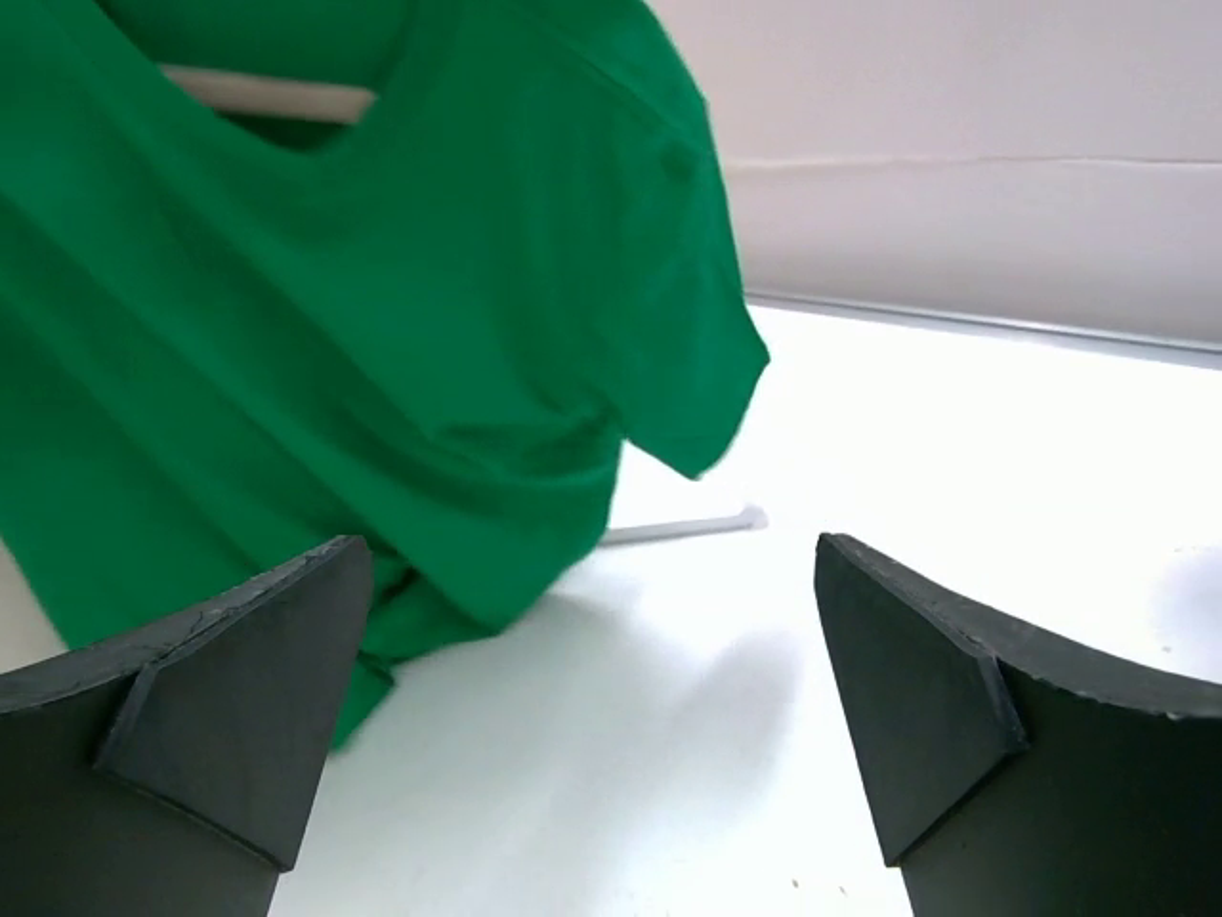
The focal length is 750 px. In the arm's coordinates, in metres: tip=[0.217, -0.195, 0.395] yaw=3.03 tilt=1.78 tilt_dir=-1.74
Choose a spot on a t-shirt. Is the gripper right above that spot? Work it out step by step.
T-shirt: at (396, 329)
Going straight down, the gripper lands: below the picture
Error right in the picture: about -0.131 m
Error up in the picture: about 0.251 m
Picture right, in the arm's axes = (cos(yaw), sin(yaw)) = (cos(3.03), sin(3.03)) = (-0.994, 0.111)
Picture up, in the arm's axes = (-sin(yaw), cos(yaw)) = (-0.111, -0.994)
Move = error right * picture right + error up * picture up = -0.131 * (-0.994, 0.111) + 0.251 * (-0.111, -0.994) = (0.102, -0.264) m
New position = tip + move = (0.217, -0.195) + (0.102, -0.264) = (0.319, -0.459) m
Distance to move = sqrt(0.102^2 + (-0.264)^2) = 0.283 m
Lined up (within 0.02 m)? 0.283 >= 0.02, so no
